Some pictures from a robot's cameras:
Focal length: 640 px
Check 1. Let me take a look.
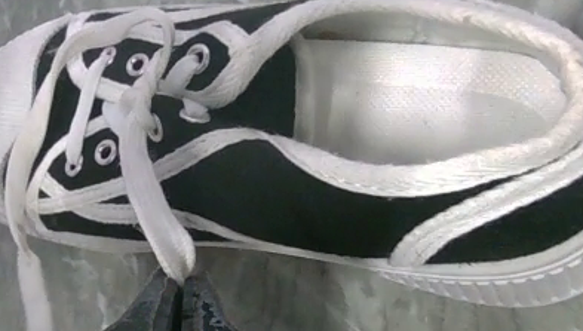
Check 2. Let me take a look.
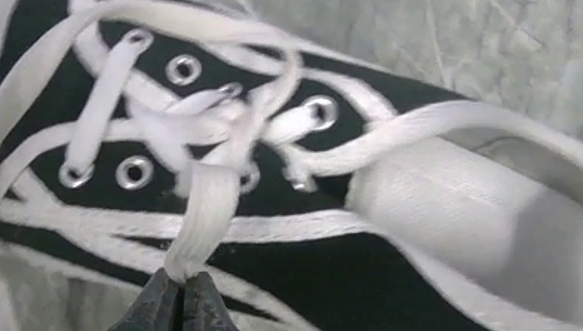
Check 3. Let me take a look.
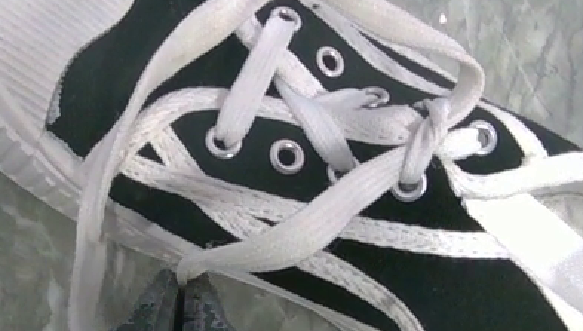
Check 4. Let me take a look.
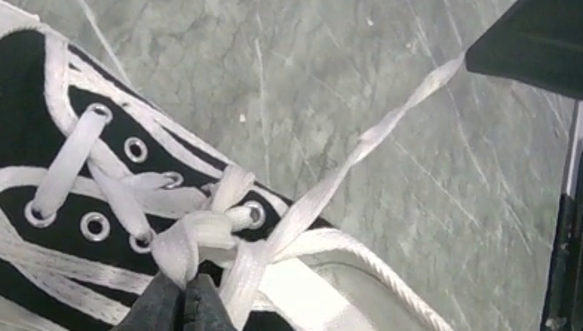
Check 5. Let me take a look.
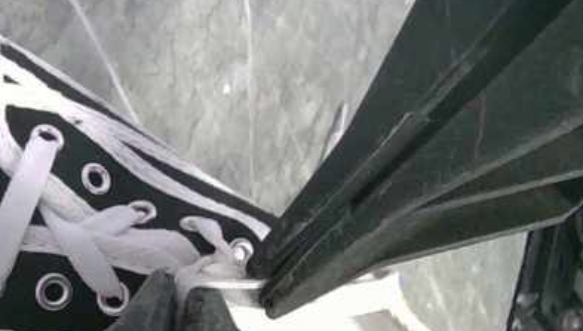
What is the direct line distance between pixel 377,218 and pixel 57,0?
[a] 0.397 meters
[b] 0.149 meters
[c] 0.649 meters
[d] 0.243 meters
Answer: [b] 0.149 meters
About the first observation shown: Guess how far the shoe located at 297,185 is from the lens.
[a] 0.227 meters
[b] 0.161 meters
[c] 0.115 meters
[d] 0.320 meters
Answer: [b] 0.161 meters
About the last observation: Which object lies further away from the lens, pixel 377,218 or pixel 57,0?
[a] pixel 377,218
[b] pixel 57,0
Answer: [b] pixel 57,0
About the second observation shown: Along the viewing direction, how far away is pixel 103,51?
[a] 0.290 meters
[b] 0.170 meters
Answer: [b] 0.170 meters
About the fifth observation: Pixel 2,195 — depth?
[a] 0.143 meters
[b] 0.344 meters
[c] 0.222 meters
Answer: [a] 0.143 meters
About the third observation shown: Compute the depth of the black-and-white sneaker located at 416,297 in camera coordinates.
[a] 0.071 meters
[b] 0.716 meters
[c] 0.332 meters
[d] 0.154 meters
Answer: [d] 0.154 meters
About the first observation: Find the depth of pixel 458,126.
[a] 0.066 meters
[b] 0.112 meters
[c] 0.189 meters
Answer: [c] 0.189 meters
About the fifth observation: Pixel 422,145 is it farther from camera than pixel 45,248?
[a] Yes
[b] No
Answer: [b] No
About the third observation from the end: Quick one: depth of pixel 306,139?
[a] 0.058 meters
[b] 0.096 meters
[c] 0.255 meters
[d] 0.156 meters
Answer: [d] 0.156 meters
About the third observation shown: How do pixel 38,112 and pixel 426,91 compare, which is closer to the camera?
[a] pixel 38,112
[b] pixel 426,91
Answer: [a] pixel 38,112
